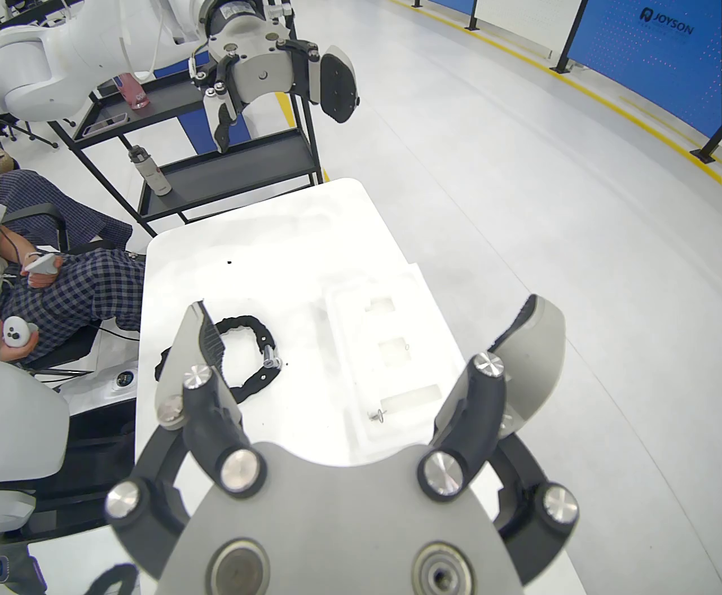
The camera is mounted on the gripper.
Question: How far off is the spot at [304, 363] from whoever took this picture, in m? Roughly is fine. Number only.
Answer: 0.50

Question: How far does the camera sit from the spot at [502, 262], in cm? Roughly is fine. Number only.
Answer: 125

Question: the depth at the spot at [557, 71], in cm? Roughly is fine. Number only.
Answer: 224

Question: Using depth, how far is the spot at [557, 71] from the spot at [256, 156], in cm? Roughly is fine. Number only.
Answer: 288

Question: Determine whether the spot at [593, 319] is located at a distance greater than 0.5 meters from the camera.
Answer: yes

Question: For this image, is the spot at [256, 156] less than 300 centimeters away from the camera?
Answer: yes

